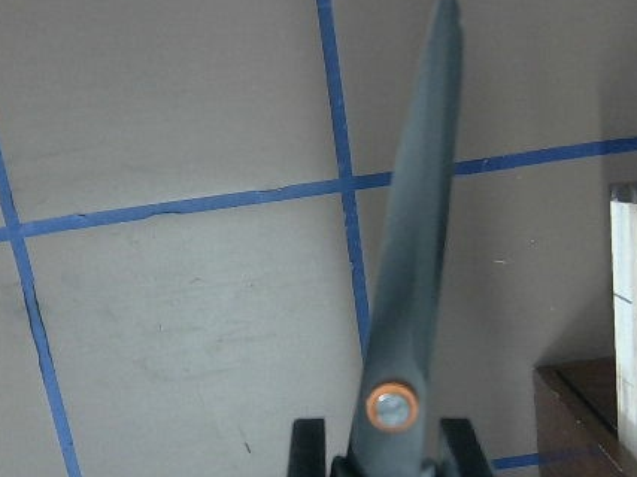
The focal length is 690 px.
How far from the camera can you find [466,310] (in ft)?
1.681

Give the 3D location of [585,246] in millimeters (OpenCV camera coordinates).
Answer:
(196, 6, 504)

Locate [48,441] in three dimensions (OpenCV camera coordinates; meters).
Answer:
(-0.208, 0.157, 0.531)

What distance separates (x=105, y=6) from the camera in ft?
1.542

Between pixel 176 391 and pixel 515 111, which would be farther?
pixel 176 391

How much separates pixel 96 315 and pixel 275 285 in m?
0.134

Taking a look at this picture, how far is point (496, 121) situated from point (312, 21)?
0.145 m

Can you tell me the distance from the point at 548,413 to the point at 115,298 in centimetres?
32.9

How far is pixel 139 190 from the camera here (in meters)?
0.494

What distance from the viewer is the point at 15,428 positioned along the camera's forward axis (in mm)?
528

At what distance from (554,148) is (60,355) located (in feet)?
1.286

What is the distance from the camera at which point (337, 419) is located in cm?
53.0

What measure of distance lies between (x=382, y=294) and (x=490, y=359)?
15.85 inches

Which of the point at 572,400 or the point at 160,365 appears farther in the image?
the point at 160,365

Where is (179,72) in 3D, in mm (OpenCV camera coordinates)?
(-95, -114, 478)

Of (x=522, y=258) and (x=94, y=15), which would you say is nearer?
(x=94, y=15)

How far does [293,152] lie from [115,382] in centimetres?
21.9

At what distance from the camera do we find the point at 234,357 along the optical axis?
0.519 meters

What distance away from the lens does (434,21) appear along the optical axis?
0.459ft

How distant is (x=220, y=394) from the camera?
0.525m

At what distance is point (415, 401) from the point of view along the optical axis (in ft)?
0.465
